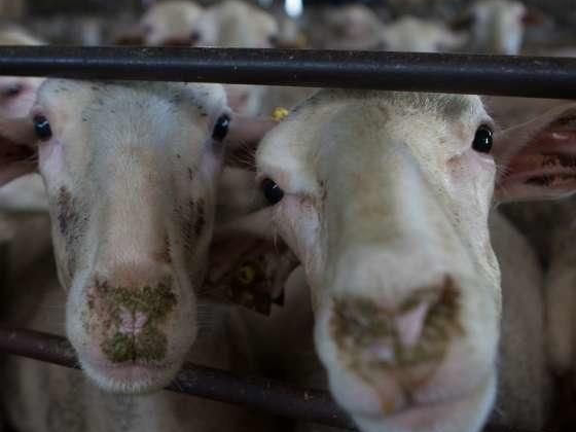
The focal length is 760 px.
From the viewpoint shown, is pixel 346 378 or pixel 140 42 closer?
pixel 346 378

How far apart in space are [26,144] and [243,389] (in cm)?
89

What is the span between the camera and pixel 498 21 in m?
7.73

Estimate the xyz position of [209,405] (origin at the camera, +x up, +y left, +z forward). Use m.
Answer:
(-0.47, 0.20, 1.87)

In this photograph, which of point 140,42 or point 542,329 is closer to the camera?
point 542,329

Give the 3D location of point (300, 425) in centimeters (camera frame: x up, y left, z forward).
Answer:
(-57, -3, 205)

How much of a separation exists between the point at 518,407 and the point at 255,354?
30.7 inches

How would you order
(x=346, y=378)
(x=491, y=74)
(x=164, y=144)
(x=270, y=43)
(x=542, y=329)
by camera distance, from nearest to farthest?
(x=346, y=378) → (x=491, y=74) → (x=164, y=144) → (x=542, y=329) → (x=270, y=43)

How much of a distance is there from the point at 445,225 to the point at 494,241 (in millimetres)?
1426

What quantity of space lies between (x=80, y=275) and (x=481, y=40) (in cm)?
705

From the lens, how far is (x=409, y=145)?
1.24m

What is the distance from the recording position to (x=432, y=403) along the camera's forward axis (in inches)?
38.2

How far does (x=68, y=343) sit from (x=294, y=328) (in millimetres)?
874

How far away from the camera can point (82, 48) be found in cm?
149

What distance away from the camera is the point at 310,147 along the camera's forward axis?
52.3 inches

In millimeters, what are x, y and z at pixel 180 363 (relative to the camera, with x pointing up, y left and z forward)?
(-270, 197, 1379)

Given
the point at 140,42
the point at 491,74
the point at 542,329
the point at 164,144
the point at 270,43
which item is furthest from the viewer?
the point at 270,43

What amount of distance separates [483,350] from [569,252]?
169 cm

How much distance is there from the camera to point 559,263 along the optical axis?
255cm

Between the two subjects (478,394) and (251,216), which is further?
(251,216)

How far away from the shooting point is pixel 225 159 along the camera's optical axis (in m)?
1.93

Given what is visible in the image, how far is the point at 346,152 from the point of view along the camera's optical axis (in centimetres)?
120

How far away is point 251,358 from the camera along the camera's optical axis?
2.21 metres
